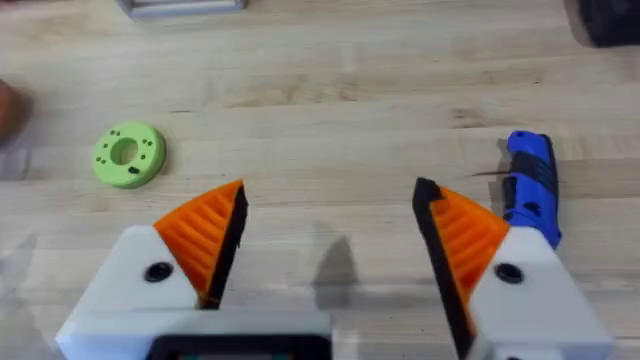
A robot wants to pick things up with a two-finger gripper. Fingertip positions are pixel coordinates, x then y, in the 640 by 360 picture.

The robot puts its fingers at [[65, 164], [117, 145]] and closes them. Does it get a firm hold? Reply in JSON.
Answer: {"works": false, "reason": "finger_hits_object"}

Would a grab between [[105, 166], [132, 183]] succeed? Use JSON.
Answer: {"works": false, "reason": "too_narrow"}

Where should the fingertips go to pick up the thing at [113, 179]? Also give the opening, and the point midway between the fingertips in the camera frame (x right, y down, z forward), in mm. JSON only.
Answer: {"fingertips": [[115, 198], [132, 154]], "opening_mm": 60, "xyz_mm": [-256, 2, 466]}

